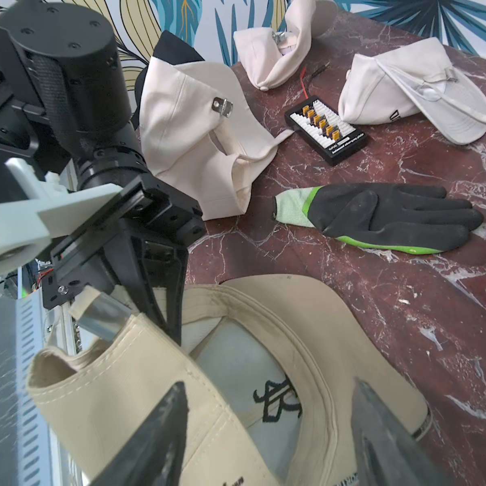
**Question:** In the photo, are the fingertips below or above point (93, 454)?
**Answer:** above

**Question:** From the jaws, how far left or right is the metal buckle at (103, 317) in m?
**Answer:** left 0.093 m

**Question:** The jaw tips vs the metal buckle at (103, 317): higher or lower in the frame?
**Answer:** lower

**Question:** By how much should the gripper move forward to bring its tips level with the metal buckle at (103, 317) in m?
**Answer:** 0.056 m

